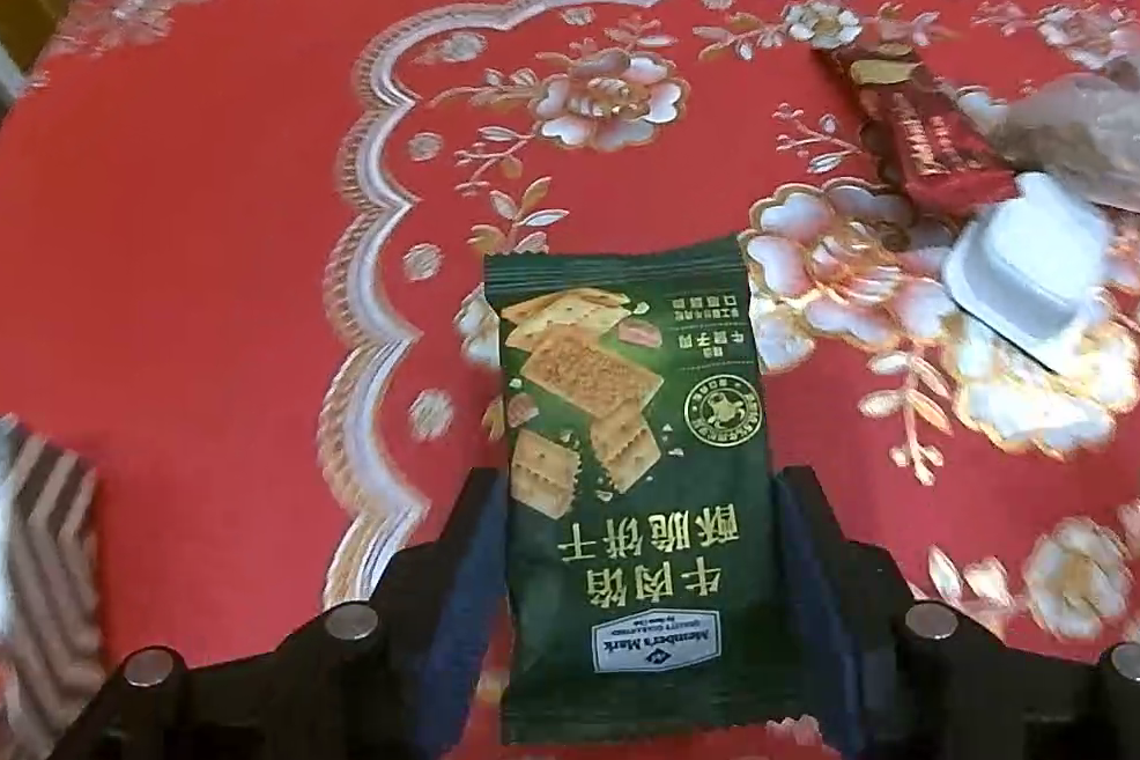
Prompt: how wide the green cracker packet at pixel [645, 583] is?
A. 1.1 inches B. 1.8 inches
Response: B

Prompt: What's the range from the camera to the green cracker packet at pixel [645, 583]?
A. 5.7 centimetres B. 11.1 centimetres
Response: B

